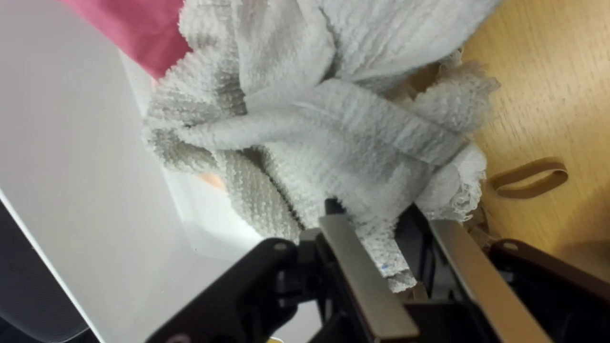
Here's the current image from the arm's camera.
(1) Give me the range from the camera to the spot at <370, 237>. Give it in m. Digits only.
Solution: 0.154
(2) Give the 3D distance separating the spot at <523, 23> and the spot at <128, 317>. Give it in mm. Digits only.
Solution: 498
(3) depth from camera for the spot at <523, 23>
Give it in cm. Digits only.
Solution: 24.4
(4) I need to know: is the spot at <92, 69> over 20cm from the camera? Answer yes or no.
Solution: Yes
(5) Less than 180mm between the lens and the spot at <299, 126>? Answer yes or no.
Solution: Yes
